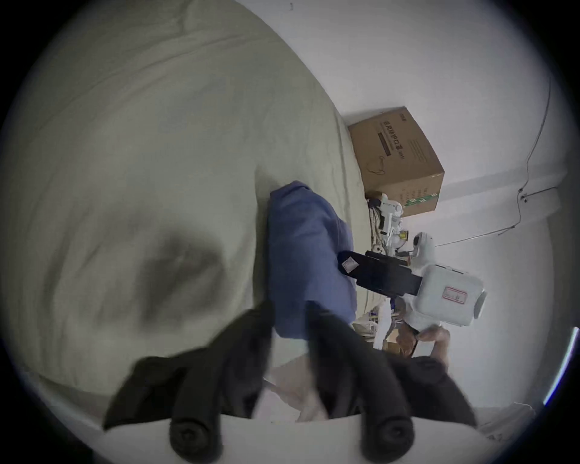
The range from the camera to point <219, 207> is fourteen centimetres.
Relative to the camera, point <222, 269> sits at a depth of thirteen centimetres.
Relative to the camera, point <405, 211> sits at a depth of one hundred eight centimetres.
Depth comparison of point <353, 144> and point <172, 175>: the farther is point <353, 144>.
